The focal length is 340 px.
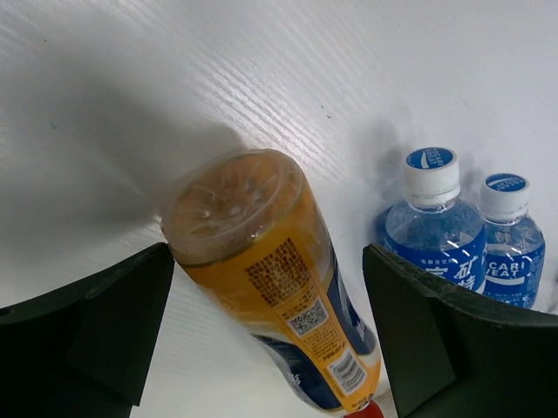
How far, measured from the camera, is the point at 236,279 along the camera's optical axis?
0.401ft

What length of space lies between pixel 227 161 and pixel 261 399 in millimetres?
198

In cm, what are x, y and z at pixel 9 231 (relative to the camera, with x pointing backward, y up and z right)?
(-13.1, -0.7, -10.6)

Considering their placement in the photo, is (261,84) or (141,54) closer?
(141,54)

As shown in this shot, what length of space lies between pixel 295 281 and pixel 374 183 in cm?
11.2

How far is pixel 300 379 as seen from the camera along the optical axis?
18.0cm

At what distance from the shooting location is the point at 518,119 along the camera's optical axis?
267 mm

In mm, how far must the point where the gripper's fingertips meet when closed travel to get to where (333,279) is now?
32

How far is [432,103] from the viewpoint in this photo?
0.213m

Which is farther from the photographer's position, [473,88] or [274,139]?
[473,88]

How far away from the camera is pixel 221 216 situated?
12.9cm

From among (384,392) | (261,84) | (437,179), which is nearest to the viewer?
(261,84)

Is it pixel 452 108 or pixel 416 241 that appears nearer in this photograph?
pixel 416 241

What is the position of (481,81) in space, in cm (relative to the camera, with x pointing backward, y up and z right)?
(-22.7, 8.9, 13.5)

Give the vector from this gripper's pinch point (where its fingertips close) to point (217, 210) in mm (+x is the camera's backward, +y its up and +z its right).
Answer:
(17, 18, -19)

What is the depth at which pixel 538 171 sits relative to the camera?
31.9 centimetres

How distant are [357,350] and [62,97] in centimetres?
17.9

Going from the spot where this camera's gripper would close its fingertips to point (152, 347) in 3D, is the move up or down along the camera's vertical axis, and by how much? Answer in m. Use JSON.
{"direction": "down", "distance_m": 0.035}

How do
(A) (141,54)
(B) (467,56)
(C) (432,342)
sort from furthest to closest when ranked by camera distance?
(B) (467,56), (A) (141,54), (C) (432,342)

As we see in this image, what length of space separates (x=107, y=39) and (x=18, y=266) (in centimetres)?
9.7

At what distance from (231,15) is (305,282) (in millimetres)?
112

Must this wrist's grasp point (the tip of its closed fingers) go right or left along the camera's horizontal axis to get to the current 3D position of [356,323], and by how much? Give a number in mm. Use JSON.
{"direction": "right", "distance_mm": 46}

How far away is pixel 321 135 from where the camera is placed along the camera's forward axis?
0.600 ft

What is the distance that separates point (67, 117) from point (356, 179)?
15.1cm

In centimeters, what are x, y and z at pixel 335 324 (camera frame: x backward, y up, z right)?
(-16.2, -5.3, 2.6)

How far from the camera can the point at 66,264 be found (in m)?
0.147

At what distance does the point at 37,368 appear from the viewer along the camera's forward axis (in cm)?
7.0
